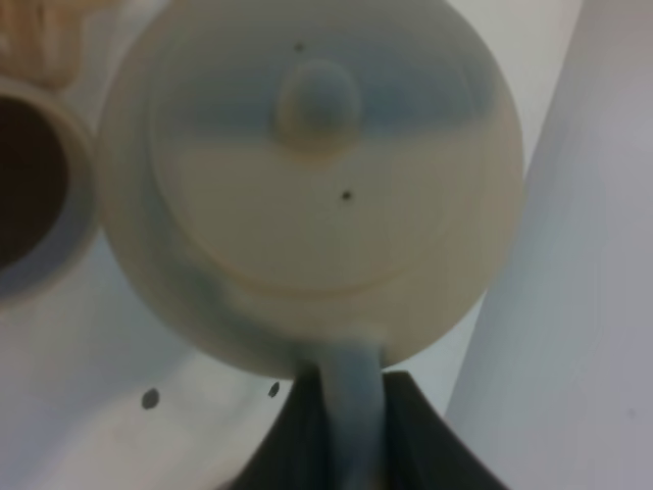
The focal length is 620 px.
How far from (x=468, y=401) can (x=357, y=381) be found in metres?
0.42

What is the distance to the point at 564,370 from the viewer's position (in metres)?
0.47

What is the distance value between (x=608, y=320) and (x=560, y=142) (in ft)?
0.44

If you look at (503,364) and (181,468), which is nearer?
(181,468)

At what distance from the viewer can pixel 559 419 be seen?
46.6 centimetres

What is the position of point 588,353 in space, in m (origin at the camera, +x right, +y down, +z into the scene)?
(0.190, 0.079, 0.459)

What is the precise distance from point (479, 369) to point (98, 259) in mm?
351

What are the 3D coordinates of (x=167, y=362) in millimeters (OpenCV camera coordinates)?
(-67, 49, 260)

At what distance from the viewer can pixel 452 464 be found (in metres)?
0.08

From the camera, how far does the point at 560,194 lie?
18.64 inches

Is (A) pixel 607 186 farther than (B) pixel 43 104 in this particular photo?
Yes

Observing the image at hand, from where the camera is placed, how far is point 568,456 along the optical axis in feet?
1.51

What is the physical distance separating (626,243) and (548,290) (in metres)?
0.06

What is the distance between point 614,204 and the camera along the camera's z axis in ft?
1.49

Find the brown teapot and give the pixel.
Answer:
(305,224)

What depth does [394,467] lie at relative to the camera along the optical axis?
9.8cm

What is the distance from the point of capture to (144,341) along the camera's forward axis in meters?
0.25

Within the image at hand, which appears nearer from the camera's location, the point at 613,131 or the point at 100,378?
the point at 100,378

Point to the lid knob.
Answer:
(317,103)
